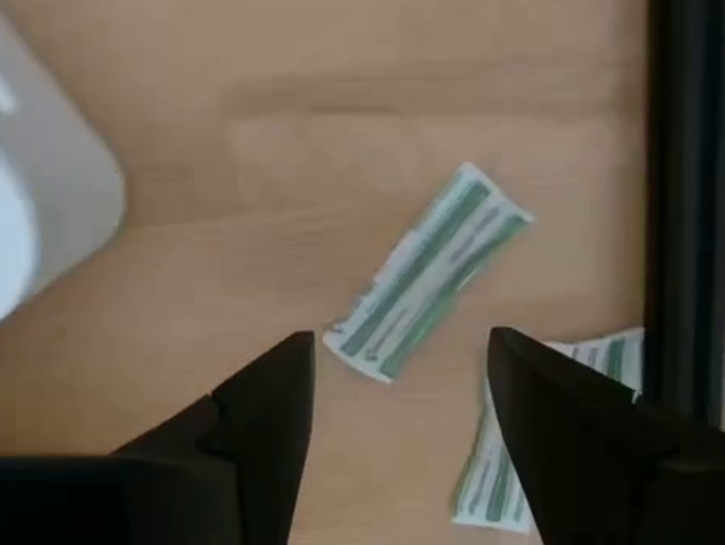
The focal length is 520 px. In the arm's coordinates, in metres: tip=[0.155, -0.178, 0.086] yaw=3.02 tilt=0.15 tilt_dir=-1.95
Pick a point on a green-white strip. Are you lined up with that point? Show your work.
Green-white strip: pixel (428, 274)
Where the gripper would land: (369, 258)
Error right in the picture: about 0.023 m
Error up in the picture: about -0.005 m
Picture right, in the arm's axes = (cos(yaw), sin(yaw)) = (cos(3.02), sin(3.02)) = (-0.993, 0.121)
Picture up, in the arm's axes = (-sin(yaw), cos(yaw)) = (-0.121, -0.993)
Move = error right * picture right + error up * picture up = 0.023 * (-0.993, 0.121) + (-0.005) * (-0.121, -0.993) = (-0.022, 0.008) m
New position = tip + move = (0.155, -0.178) + (-0.022, 0.008) = (0.133, -0.170) m
Distance to move = sqrt((-0.022)^2 + 0.008^2) = 0.023 m
Lined up (within 0.02 m)? 0.023 >= 0.02, so no
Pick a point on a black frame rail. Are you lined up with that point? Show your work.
Black frame rail: pixel (693, 178)
Where the gripper would land: (369, 258)
Error right in the picture: about 0.115 m
Error up in the picture: about 0.032 m
Picture right, in the arm's axes = (cos(yaw), sin(yaw)) = (cos(3.02), sin(3.02)) = (-0.993, 0.121)
Picture up, in the arm's axes = (-sin(yaw), cos(yaw)) = (-0.121, -0.993)
Move = error right * picture right + error up * picture up = 0.115 * (-0.993, 0.121) + 0.032 * (-0.121, -0.993) = (-0.118, -0.018) m
New position = tip + move = (0.155, -0.178) + (-0.118, -0.018) = (0.037, -0.196) m
Distance to move = sqrt((-0.118)^2 + (-0.018)^2) = 0.119 m
Lined up (within 0.02 m)? 0.119 >= 0.02, so no
